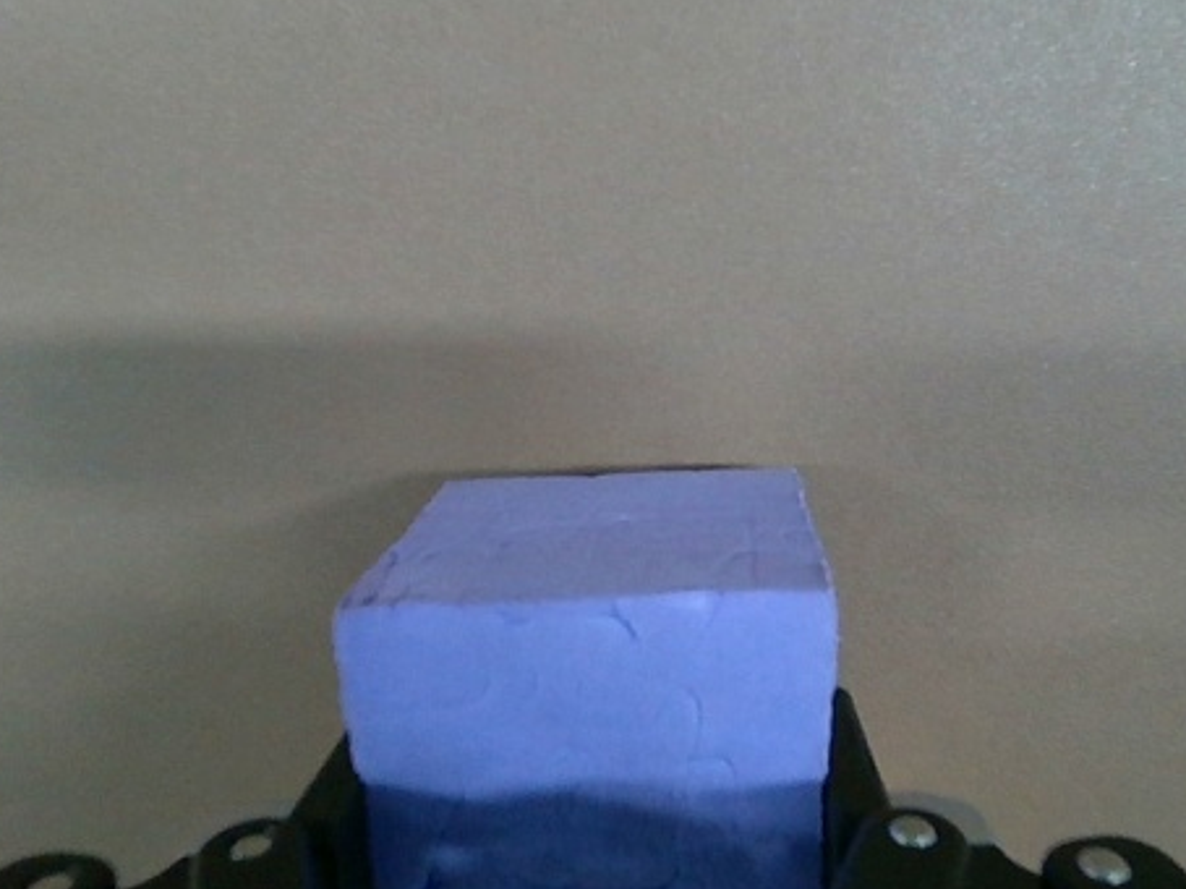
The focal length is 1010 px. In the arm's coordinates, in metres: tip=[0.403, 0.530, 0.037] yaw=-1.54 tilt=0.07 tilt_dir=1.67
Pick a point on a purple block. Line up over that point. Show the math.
Purple block: at (586, 662)
Where the gripper would land: (611, 728)
Offset right in the image: about 0.001 m
Offset up in the image: about 0.023 m
Image right, in the arm's axes = (cos(yaw), sin(yaw)) = (cos(-1.54), sin(-1.54)) = (0.031, -1.000)
Image up, in the arm's axes = (-sin(yaw), cos(yaw)) = (1.000, 0.031)
Move = offset right * image right + offset up * image up = 0.001 * (0.031, -1.000) + 0.023 * (1.000, 0.031) = (0.023, 0.000) m
New position = tip + move = (0.403, 0.530) + (0.023, 0.000) = (0.426, 0.530) m
Distance to move = sqrt(0.023^2 + 0.000^2) = 0.023 m
Lined up to begin with (within 0.02 m)? 0.023 >= 0.02, so no
